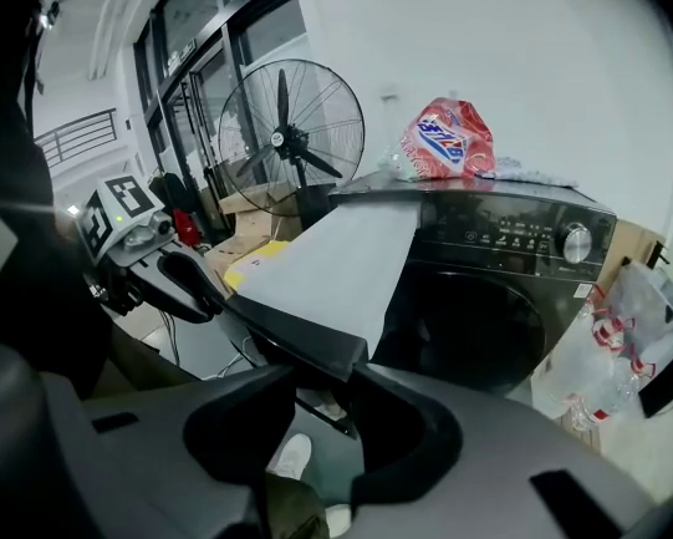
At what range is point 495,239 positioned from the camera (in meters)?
0.268

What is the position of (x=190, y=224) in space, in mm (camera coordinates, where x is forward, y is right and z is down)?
(2373, -2209, -702)

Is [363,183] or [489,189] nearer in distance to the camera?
[489,189]

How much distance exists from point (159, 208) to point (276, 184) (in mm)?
1300

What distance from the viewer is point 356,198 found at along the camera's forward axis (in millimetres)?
391

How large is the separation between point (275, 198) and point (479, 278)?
4.400 feet

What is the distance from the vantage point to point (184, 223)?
2.276 metres

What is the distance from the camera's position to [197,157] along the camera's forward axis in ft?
6.368

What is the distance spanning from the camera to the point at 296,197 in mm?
1491

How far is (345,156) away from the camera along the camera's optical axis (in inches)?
32.13

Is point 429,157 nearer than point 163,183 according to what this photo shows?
Yes

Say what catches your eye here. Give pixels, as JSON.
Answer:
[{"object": "white shoe", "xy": [289, 454]}]

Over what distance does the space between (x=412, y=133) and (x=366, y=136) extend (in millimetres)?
697

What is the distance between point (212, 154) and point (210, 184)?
399 mm

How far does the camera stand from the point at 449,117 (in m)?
0.331

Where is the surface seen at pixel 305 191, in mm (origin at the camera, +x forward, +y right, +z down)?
(1027, -176, -453)

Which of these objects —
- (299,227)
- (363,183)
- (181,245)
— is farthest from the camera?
(299,227)

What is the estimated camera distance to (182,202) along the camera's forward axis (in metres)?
2.215
